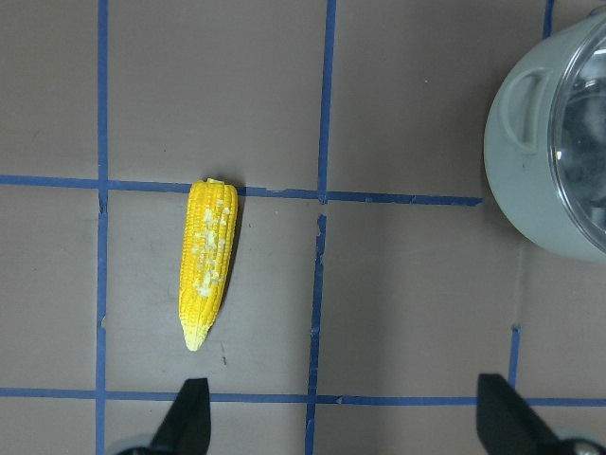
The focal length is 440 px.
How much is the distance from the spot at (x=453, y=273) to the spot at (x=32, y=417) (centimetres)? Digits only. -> 50.7
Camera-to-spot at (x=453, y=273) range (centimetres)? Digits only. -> 50.8
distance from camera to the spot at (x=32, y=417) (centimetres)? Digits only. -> 49.4
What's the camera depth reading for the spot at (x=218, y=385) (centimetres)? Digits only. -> 50.5
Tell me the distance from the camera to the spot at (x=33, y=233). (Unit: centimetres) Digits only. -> 47.5
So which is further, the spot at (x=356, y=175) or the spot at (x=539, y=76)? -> spot at (x=356, y=175)
